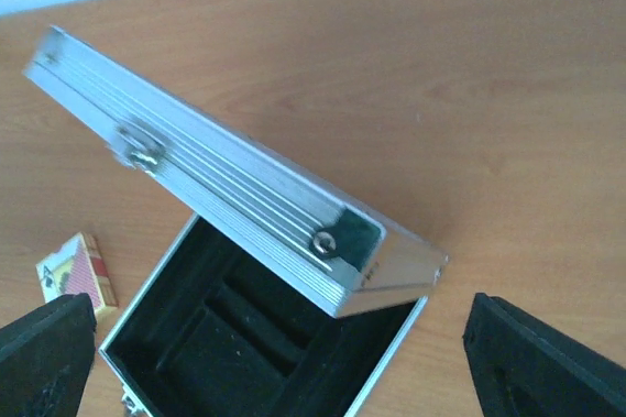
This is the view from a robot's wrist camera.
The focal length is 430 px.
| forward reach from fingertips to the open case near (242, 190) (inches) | 2 |
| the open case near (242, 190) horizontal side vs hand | left |
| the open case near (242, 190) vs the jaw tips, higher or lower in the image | higher |
